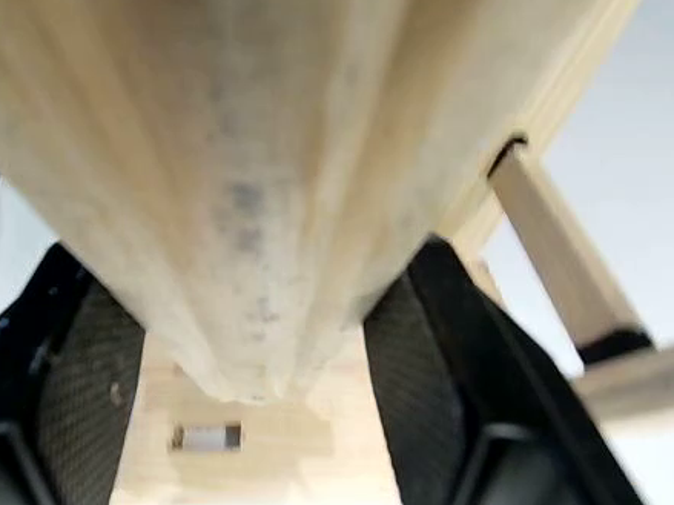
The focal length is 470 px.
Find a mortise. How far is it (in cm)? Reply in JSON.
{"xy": [186, 438], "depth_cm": 23.8}
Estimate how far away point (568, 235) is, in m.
0.19
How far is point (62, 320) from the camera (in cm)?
6.3
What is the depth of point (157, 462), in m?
0.23
